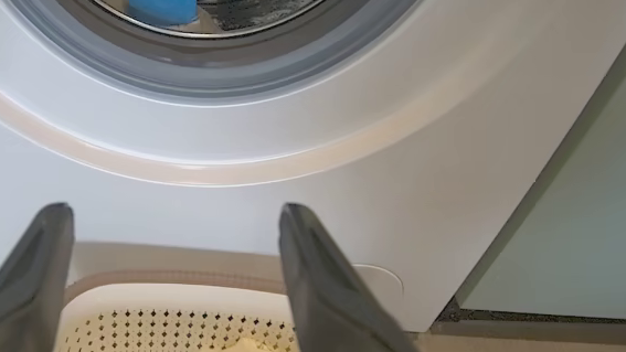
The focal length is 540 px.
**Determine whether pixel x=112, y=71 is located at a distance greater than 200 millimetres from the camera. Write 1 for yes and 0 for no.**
1

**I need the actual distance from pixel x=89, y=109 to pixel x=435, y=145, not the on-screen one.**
278 millimetres

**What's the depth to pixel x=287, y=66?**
414 millimetres

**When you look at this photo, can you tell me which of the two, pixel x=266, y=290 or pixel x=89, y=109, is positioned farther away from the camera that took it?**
pixel x=266, y=290

